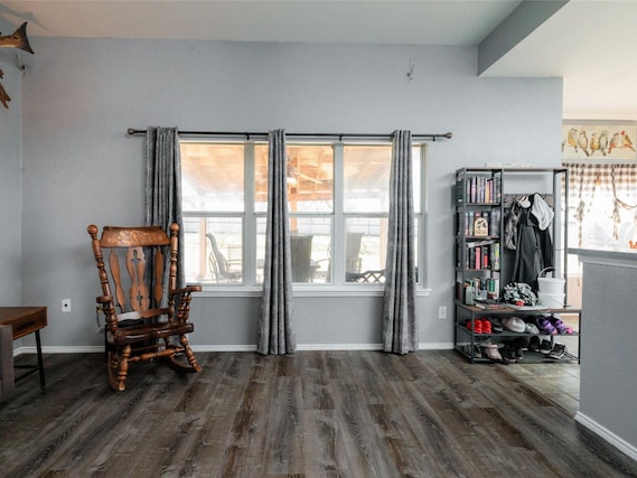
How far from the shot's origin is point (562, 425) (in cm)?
229

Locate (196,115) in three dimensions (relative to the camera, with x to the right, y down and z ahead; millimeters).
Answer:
(-1155, -1164, 3533)

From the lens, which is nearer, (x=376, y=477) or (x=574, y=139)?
(x=376, y=477)

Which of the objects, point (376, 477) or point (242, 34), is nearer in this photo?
point (376, 477)

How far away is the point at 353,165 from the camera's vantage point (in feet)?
12.3

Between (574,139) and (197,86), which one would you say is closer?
(197,86)

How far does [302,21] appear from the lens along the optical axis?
10.6ft

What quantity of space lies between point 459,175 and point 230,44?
2513mm

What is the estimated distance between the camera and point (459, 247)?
366 centimetres

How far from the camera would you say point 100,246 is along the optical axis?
2.92 m

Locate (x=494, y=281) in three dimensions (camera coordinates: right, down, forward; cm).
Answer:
(163, 39, 354)

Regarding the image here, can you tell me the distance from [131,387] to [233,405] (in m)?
0.85

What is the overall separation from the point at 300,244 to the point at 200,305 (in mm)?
1119

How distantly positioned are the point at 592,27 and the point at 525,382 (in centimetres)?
269

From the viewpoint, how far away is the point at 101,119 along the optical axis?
3.47m

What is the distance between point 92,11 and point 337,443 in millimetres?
3707

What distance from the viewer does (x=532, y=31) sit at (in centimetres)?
287

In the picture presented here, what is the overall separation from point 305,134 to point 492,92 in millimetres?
1870

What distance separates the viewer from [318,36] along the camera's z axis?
3469 millimetres

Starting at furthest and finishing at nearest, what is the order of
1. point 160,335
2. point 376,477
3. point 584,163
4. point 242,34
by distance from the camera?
point 584,163 > point 242,34 > point 160,335 > point 376,477

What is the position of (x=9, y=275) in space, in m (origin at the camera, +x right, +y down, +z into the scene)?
(-2.79, 0.33, 3.33)

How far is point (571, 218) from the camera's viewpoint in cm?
521

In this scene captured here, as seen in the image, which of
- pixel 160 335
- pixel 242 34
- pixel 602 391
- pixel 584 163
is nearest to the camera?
pixel 602 391
